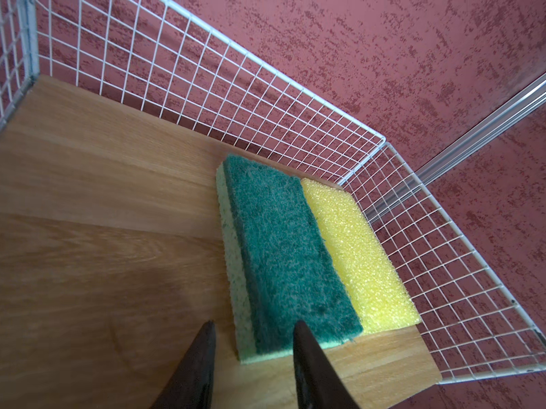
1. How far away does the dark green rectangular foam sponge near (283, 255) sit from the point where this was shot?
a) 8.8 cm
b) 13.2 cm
b
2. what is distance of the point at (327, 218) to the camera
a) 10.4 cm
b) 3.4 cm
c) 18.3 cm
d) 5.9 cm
c
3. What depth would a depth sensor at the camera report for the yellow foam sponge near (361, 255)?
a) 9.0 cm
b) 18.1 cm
b
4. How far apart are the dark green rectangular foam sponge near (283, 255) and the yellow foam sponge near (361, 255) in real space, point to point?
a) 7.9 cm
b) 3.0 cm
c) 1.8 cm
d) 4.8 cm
a
